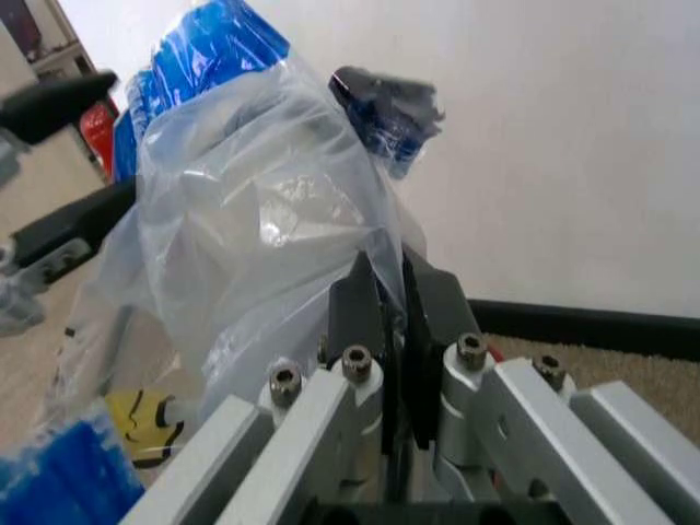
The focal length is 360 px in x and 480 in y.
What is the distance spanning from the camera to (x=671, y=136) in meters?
0.339

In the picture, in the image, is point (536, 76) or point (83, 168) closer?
point (536, 76)

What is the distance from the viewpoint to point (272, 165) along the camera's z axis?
0.142 meters

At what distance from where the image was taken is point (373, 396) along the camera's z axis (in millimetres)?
83

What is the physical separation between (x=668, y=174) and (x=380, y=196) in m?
0.384

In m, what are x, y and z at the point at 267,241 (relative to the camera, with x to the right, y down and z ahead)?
(-0.030, -0.006, 0.134)

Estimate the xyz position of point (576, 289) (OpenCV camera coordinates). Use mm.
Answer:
(303, 26, 465)

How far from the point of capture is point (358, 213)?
0.426 ft

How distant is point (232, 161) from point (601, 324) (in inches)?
19.95

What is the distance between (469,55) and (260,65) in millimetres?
295

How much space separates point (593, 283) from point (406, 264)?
1.437 feet

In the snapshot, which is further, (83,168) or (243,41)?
(83,168)

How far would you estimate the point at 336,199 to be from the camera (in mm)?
131

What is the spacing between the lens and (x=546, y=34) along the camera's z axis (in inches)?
13.67

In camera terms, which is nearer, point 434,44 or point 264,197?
point 264,197

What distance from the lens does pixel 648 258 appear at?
0.403 meters

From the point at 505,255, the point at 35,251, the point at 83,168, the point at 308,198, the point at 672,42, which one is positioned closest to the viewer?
the point at 308,198

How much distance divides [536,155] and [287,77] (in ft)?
1.138

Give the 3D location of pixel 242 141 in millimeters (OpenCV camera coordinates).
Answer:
(-43, -37, 147)

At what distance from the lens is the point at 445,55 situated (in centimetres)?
40.1

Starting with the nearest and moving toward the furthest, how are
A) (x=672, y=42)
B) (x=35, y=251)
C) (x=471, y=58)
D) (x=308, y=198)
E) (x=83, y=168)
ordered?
1. (x=308, y=198)
2. (x=35, y=251)
3. (x=672, y=42)
4. (x=471, y=58)
5. (x=83, y=168)

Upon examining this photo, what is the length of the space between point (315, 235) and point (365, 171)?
0.027 meters

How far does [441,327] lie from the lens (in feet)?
0.315
